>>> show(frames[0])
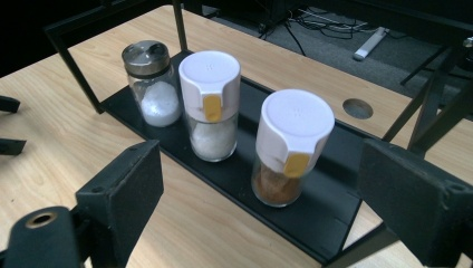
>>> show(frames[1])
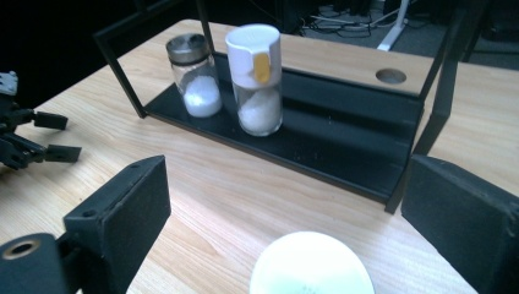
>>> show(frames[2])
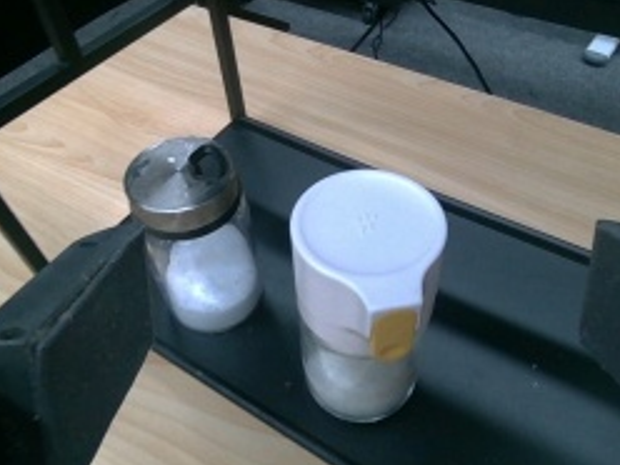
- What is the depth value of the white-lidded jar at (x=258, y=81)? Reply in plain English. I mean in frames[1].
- It's about 0.282 m away.
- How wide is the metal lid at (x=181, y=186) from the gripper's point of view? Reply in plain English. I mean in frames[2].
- I'd say 0.051 m.
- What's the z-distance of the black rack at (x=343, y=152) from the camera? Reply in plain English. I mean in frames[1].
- It's 0.331 m away.
